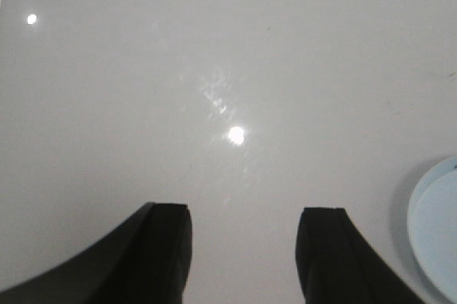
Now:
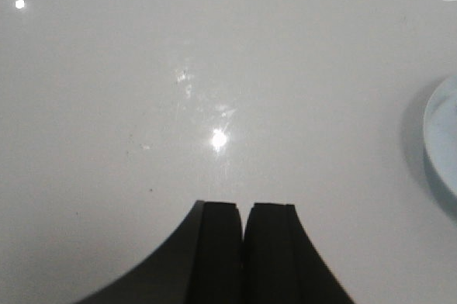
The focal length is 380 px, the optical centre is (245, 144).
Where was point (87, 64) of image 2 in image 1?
[103, 164]
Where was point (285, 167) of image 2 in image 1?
[285, 262]
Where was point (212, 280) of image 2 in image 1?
on the gripper
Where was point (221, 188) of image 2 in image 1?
[229, 286]
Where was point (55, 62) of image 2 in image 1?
[75, 164]
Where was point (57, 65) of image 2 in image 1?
[76, 167]
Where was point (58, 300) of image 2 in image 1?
out of view
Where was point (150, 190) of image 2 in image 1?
hidden
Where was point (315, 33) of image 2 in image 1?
[306, 119]
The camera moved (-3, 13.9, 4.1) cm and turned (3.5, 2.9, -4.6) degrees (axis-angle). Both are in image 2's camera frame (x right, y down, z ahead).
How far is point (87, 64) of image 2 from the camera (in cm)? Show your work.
Match in image 1: (103, 164)
Lens distortion: small
Without the rotation = (103, 164) rotated by (-3.5, -2.9, 4.6) degrees = (78, 175)
Shift in y = 175 - 64 = 111 px
Pixels from centre = 175 - 144 = 31 px
Depth = (focal length × move down - pixels from centre × move ahead) / shift = (380 × 13.9 - 31 × 4.1) / 111 = (5282 - 127.1) / 111 = 5154.9 / 111 = 46.4 cm
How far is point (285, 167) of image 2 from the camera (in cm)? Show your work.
Match in image 1: (285, 262)
Lens distortion: small
Without the rotation = (285, 262) rotated by (-3.5, -2.9, 4.6) degrees = (256, 290)
Shift in y = 290 - 167 = 123 px
Pixels from centre = 290 - 144 = 146 px
Depth = (focal length × move down - pixels from centre × move ahead) / shift = (380 × 13.9 - 146 × 4.1) / 123 = (5282 - 598.6) / 123 = 4683.4 / 123 = 38.1 cm
